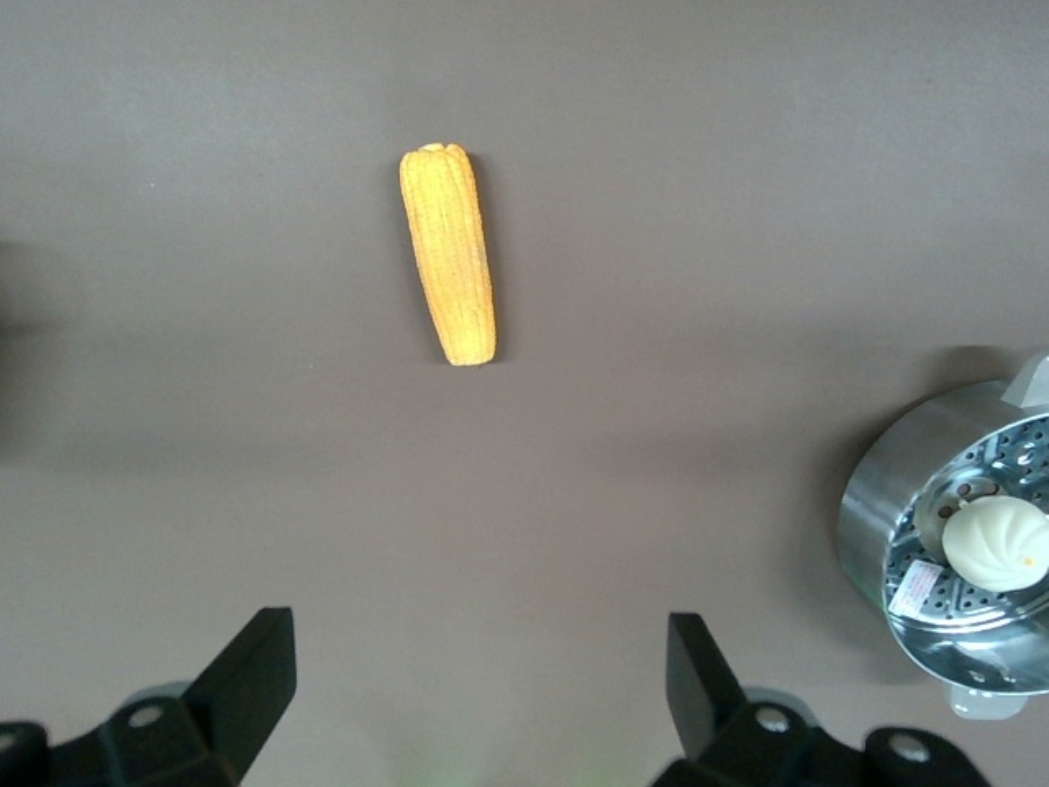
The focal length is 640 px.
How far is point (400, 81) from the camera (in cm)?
44.0
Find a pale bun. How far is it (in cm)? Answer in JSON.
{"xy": [992, 540], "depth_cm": 50.3}
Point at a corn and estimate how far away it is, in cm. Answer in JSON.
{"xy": [449, 253], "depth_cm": 43.3}
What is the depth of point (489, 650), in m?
0.583
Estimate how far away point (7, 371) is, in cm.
50.3
